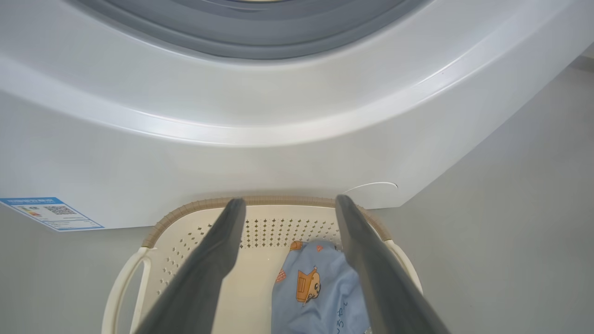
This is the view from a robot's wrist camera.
the spot at pixel (331,133) distance from viewpoint ... 22.3 centimeters.
the spot at pixel (294,202) depth value ... 28.9 centimeters.
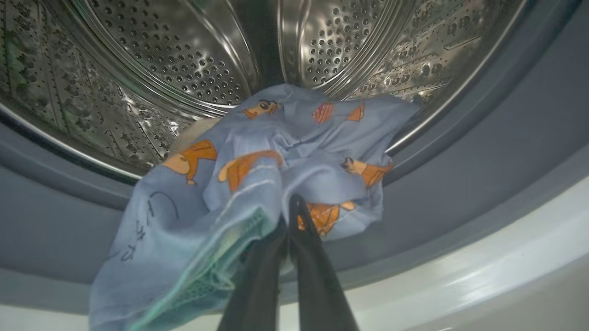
the spot at pixel (394,38) distance from viewpoint ... 35.5 centimeters.
the spot at pixel (222,54) depth value ... 37.0 centimeters.
